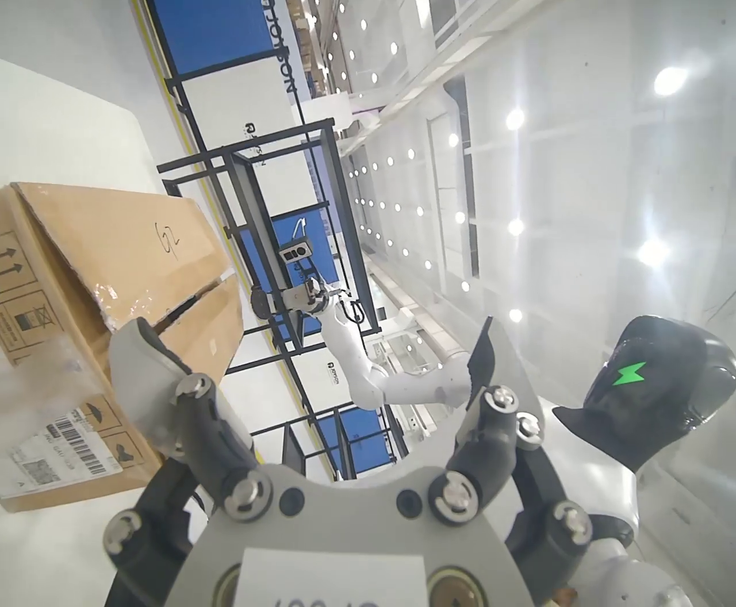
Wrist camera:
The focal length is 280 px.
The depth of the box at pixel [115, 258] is 20.9 centimetres.
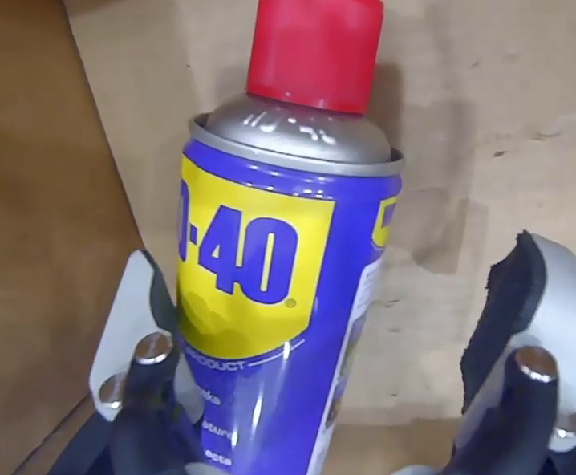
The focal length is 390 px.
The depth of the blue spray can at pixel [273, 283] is 9.5 centimetres.
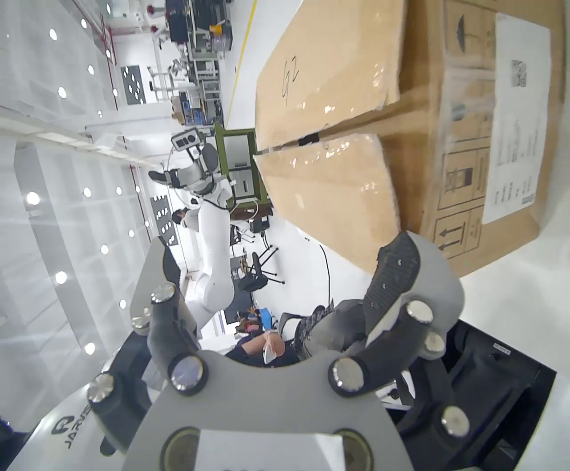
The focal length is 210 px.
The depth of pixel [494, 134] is 11.7 centimetres.
